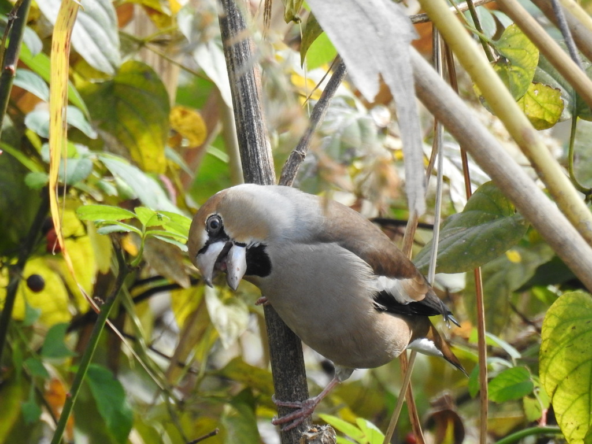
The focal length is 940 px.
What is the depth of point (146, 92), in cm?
56.4
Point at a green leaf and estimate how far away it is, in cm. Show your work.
Position in the image: (476, 232)
Opposite edges: (422, 269), (513, 206)
Size in pixels = sqrt((513 - 422)^2 + (269 - 206)^2) = 111 px
Real size: about 4.9 cm
Depth = focal length * real size / size in pixels = 940 * 4.9 / 111 = 41.5 cm
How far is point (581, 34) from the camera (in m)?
0.328
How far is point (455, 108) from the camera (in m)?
0.270
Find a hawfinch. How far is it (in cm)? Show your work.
Position in the image: (319, 276)
Opposite edges: (205, 203), (463, 371)
Size in pixels = sqrt((463 - 205)^2 + (371 - 203)^2) = 308 px
Real size: about 16.4 cm
Depth = focal length * real size / size in pixels = 940 * 16.4 / 308 = 50.1 cm
